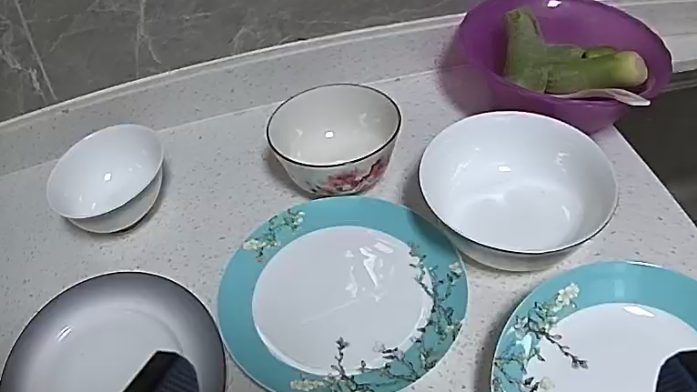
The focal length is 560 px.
### After a pan to centre the teal-rimmed plate at x=582, y=351 that goes twice as far as needed, on which side of centre does the teal-rimmed plate at x=582, y=351 end up, left or right?
Left.

### Measuring sideways from the teal-rimmed plate at x=582, y=351, which edge of the frame, left or right, could a ruler reach in the shortest distance?
Right.

